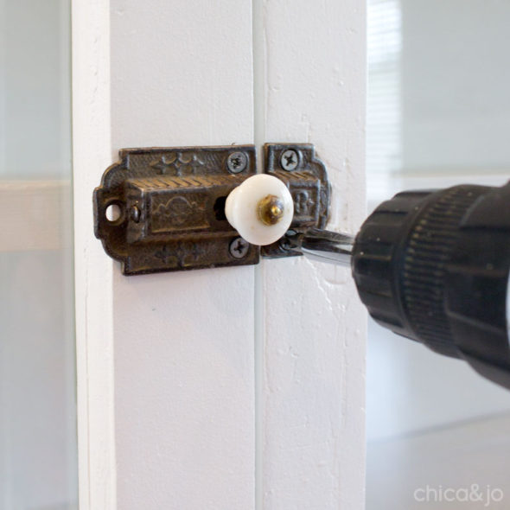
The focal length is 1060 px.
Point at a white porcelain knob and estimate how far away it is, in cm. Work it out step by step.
Position in the image: (260, 209)
Edges: (258, 245), (262, 174)
Apparent size = √((262 - 258)² + (245 - 174)²) = 71 px
True size ≈ 2.1 cm
Depth = focal length · true size / apparent size = 1060 · 2.1 / 71 = 31.4 cm
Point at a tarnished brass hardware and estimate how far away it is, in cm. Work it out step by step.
Position in the image: (192, 204)
Edges: (95, 221), (327, 181)
Apparent size = √((327 - 95)² + (221 - 181)²) = 235 px
True size ≈ 7.2 cm
Depth = focal length · true size / apparent size = 1060 · 7.2 / 235 = 32.5 cm
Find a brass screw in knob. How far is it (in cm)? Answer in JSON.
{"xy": [270, 209], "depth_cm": 31.7}
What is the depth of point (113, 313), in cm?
32.1
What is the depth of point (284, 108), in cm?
34.4
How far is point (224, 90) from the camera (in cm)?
33.1
